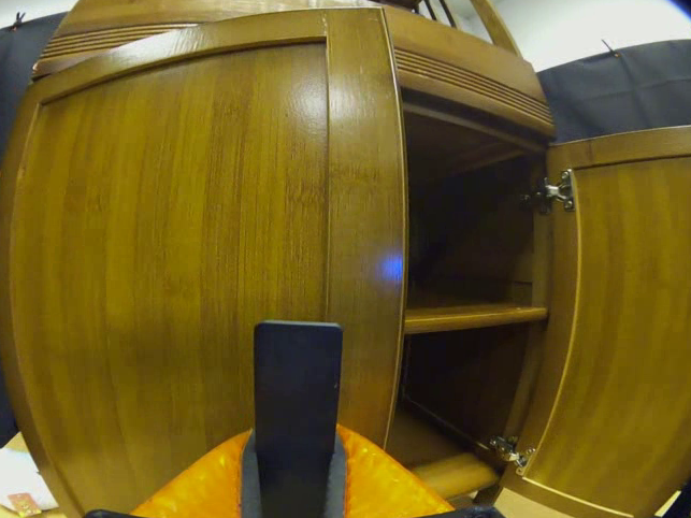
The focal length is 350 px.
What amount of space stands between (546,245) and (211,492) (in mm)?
431

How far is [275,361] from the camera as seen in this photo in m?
0.117

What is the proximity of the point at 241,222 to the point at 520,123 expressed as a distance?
0.361 metres

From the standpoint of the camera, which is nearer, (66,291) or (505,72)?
(66,291)

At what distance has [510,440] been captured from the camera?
38.1 centimetres

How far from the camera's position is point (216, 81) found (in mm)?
160

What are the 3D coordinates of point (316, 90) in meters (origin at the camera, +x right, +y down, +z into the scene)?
(-0.012, -0.103, 0.164)

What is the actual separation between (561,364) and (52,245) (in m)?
0.499

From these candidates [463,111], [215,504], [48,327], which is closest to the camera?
[215,504]

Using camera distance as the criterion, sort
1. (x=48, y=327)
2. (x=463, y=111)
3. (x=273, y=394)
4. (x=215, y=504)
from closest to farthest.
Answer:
(x=215, y=504)
(x=273, y=394)
(x=48, y=327)
(x=463, y=111)

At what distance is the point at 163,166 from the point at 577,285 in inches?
16.08

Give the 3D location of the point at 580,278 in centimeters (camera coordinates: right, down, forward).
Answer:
(27.0, 2.0, 32.5)

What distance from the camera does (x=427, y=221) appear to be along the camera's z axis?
0.626 m

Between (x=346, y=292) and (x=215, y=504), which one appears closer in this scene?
(x=215, y=504)

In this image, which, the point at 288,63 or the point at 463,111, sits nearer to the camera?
the point at 288,63

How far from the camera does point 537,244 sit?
1.282 feet

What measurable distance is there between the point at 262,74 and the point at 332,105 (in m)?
0.047

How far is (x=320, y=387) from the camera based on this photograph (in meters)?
0.113

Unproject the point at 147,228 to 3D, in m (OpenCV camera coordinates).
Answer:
(-0.103, -0.020, 0.158)

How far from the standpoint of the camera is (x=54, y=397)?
155mm

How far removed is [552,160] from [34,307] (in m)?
0.536

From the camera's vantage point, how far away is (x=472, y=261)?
51.5 centimetres

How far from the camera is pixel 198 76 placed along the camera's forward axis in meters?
0.159
